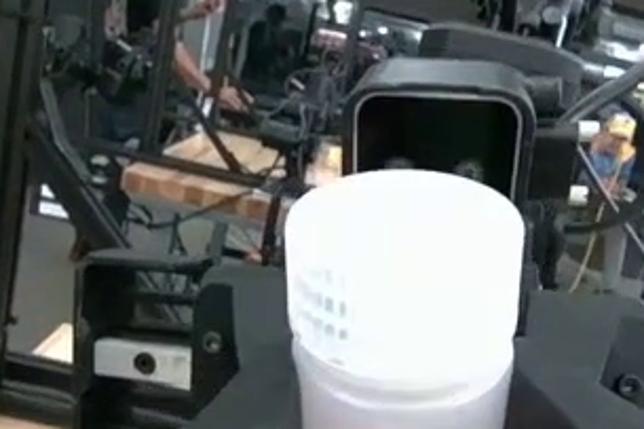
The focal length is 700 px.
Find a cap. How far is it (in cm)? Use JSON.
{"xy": [404, 275], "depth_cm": 7.9}
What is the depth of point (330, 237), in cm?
8.5
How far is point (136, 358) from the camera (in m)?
0.180
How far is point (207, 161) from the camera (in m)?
1.705
